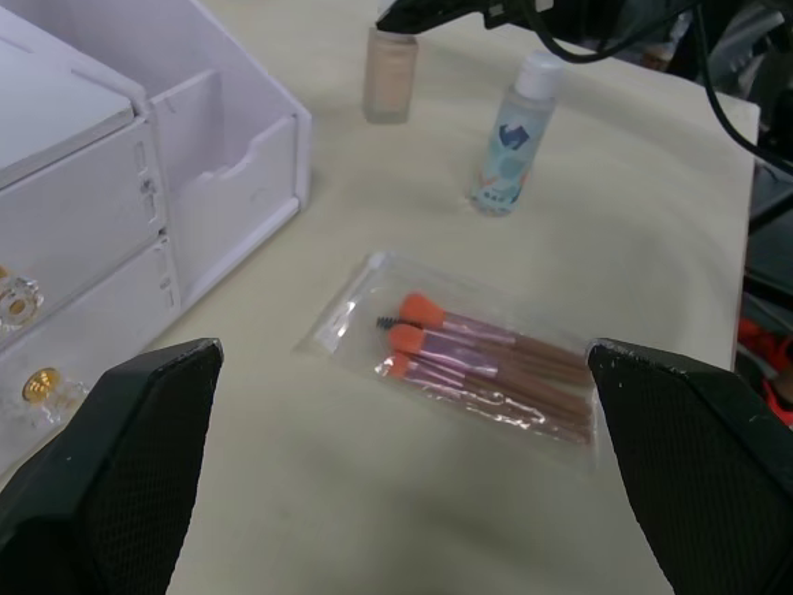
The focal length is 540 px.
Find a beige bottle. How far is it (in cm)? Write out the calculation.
Pixel: (391, 73)
Opposite edges: (383, 123), (394, 33)
Size in the image = sqrt((394 - 383)^2 + (123 - 33)^2) = 91 px
Real size ≈ 7.0 cm
Distance = focal length * real size / size in the image = 540 * 7.0 / 91 = 41.5 cm
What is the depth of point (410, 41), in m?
0.389
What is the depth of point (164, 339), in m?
0.270
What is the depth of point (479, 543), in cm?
21.5
